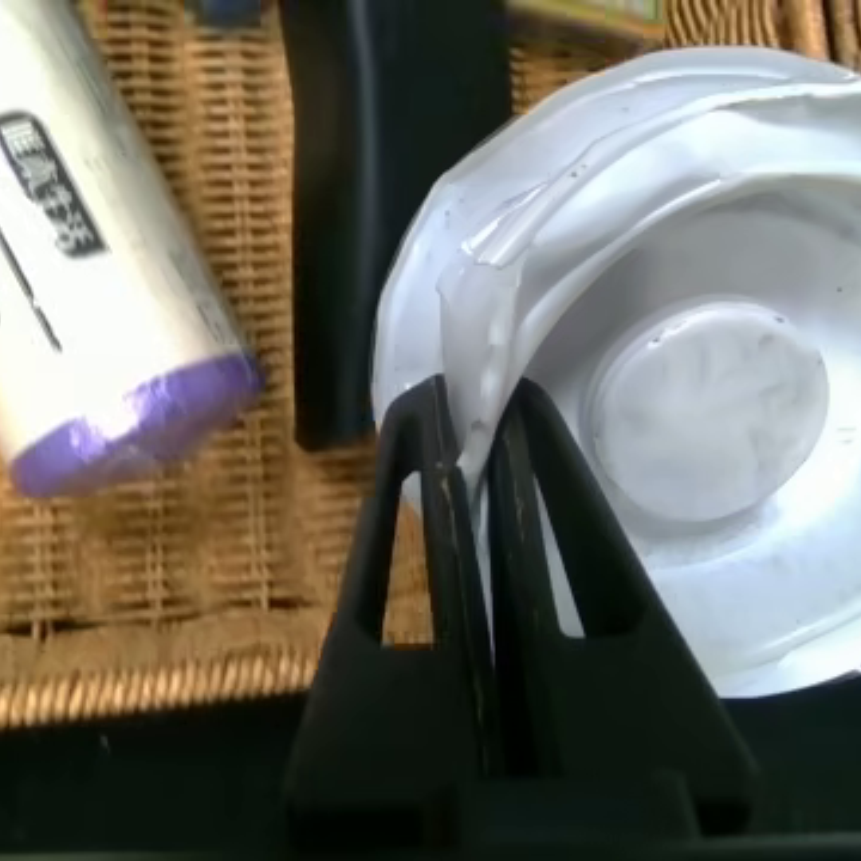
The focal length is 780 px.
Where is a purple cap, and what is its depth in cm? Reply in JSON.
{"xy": [137, 426], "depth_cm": 16.6}
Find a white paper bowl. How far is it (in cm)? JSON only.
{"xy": [773, 359], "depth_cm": 12.1}
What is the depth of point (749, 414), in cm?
12.4
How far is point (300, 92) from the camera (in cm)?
23.0
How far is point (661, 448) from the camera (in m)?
0.126
